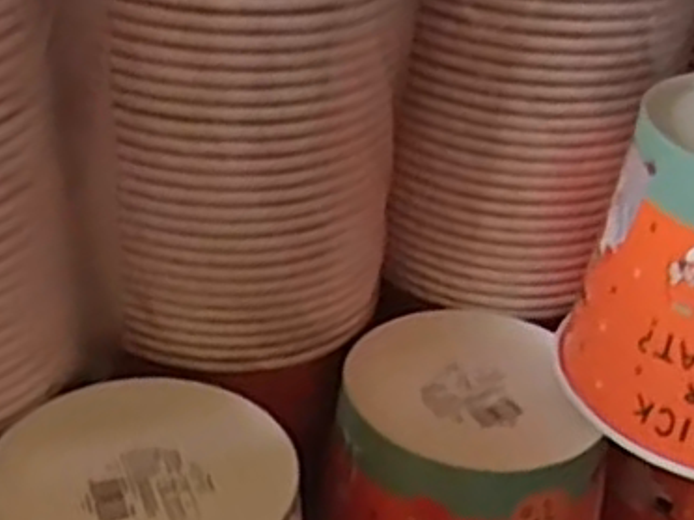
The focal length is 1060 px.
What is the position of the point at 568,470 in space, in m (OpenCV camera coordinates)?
(0.100, 0.095, 0.473)

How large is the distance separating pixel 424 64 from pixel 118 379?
0.692 ft

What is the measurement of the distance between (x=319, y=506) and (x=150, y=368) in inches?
4.43

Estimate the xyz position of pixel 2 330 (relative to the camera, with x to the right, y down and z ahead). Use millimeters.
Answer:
(-144, 30, 448)

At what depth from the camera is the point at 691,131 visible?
0.47m

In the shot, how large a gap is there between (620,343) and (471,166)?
121 millimetres

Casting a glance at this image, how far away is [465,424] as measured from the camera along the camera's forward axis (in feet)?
1.64

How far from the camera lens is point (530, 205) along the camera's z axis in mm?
541

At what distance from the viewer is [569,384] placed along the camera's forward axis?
1.676 feet

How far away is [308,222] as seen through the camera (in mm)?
482

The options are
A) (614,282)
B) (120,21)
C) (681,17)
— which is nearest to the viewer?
(120,21)

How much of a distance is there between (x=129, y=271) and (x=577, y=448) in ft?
0.72

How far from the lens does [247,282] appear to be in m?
0.49

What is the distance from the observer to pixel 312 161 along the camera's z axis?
1.534ft

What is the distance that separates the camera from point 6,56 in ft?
1.31

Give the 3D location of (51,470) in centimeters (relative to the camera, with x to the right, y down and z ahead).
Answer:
(-12.6, 9.0, 45.1)

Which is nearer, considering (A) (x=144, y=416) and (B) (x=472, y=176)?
(A) (x=144, y=416)

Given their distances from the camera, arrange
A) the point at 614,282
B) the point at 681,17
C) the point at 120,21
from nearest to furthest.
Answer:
1. the point at 120,21
2. the point at 614,282
3. the point at 681,17

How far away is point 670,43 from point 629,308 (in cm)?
14.1

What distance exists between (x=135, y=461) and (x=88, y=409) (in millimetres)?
35

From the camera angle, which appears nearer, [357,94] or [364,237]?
[357,94]

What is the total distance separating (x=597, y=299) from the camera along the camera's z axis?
490 millimetres

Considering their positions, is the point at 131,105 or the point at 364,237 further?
the point at 364,237
